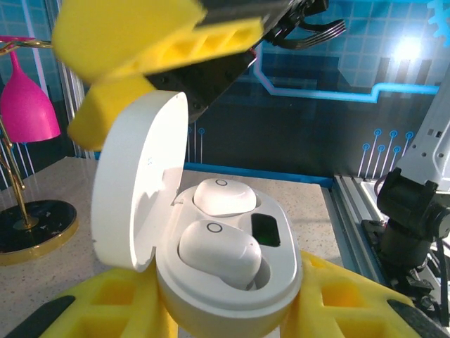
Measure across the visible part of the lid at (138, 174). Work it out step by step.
Actual size ≈ 4.4 cm
Endpoints: (120, 266), (155, 91)
Apparent size = √((155 − 120)² + (266 − 91)²) = 178 px
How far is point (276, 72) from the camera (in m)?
0.66
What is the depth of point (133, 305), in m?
0.06
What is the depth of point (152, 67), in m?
0.08
